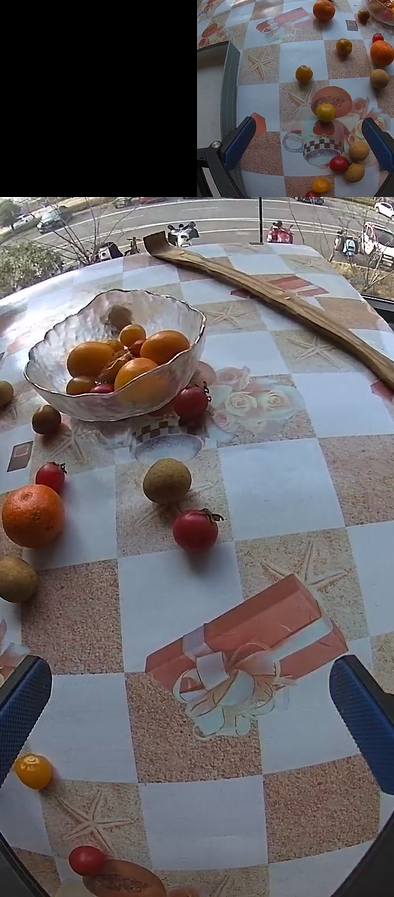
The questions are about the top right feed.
<question>Find the true width of the yellow tomato @ (325, 112). (Unit: centimetres) No need to be exact. Format: JSON</question>
<answer>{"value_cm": 2}</answer>
<question>Report the depth value at the yellow tomato @ (325, 112). (Unit: centimetres) No need to be exact. Format: JSON</question>
<answer>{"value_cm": 14}</answer>
